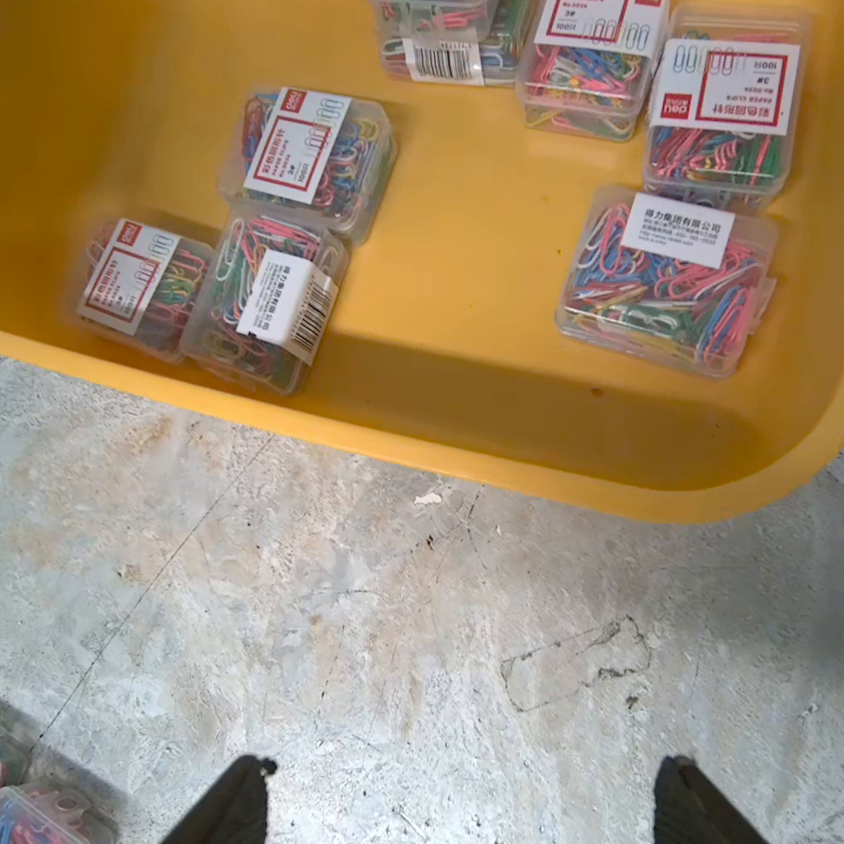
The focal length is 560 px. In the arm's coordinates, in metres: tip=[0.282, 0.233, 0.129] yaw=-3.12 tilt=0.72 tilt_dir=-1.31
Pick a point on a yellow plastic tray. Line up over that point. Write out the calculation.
Yellow plastic tray: at (84, 121)
Where the gripper would land: (519, 692)
Error right in the image: about -0.215 m
Error up in the image: about 0.256 m
Image right, in the arm's axes = (cos(yaw), sin(yaw)) = (cos(-3.12), sin(-3.12)) = (-1.000, -0.022)
Image up, in the arm's axes = (-sin(yaw), cos(yaw)) = (0.022, -1.000)
Move = error right * image right + error up * image up = -0.215 * (-1.000, -0.022) + 0.256 * (0.022, -1.000) = (0.221, -0.251) m
New position = tip + move = (0.282, 0.233) + (0.221, -0.251) = (0.503, -0.018) m
Length of the move = sqrt(0.221^2 + (-0.251)^2) = 0.334 m
Lined up before moving (within 0.02 m)? 0.334 >= 0.02, so no
